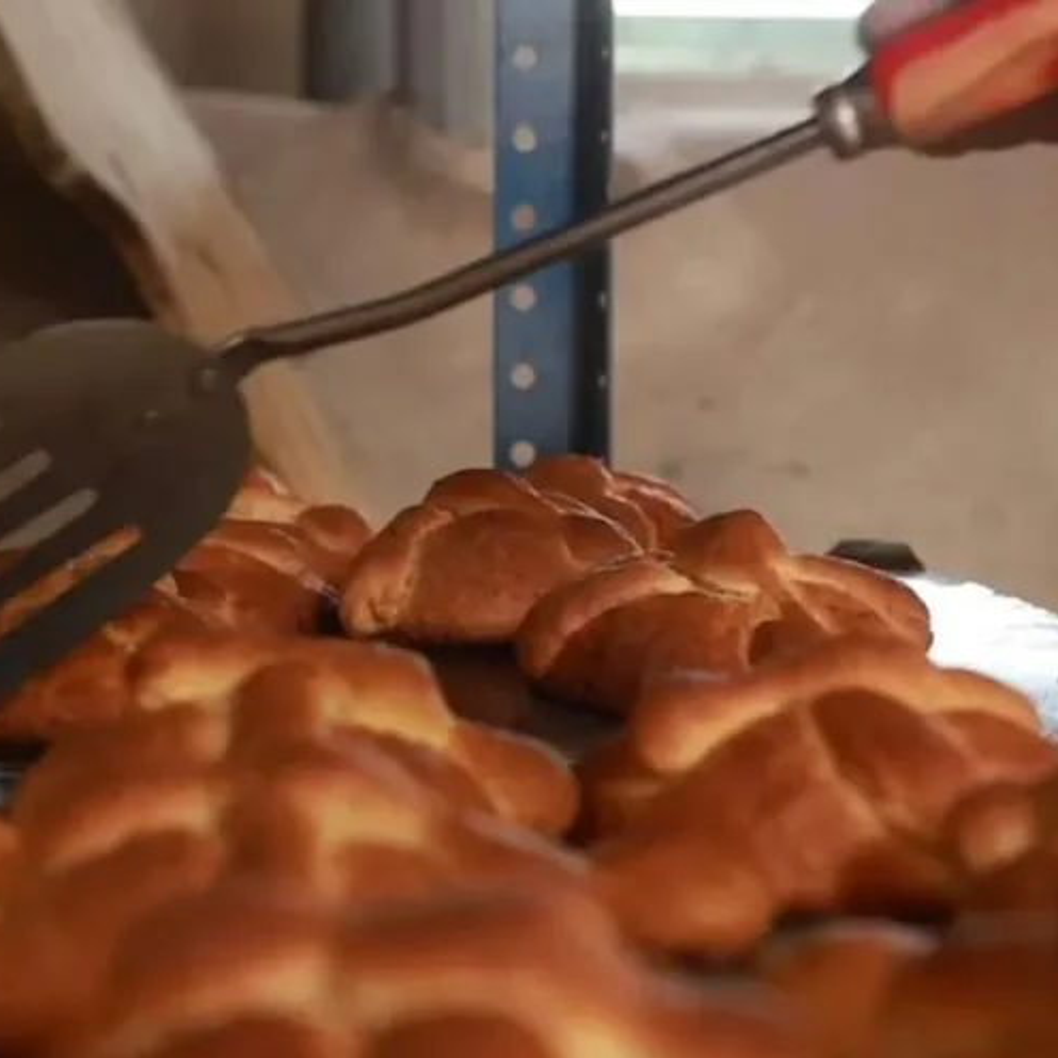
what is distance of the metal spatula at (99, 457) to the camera around 60.9 cm
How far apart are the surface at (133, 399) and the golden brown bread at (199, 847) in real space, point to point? around 15.4 cm
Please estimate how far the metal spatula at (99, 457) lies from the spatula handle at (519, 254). around 9.7 cm
